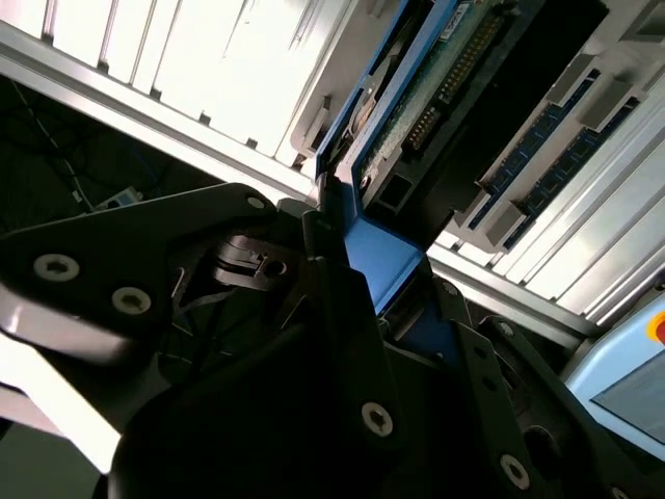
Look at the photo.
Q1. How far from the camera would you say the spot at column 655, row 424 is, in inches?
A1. Roughly 17.0 in from the viewpoint.

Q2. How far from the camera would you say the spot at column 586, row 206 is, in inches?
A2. Roughly 13.7 in from the viewpoint.

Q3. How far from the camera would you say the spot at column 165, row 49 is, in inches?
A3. Roughly 11.5 in from the viewpoint.

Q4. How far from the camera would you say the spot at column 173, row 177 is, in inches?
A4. Roughly 47.6 in from the viewpoint.

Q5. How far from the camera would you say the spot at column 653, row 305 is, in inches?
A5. Roughly 14.2 in from the viewpoint.

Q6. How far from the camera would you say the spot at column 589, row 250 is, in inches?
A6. Roughly 14.5 in from the viewpoint.

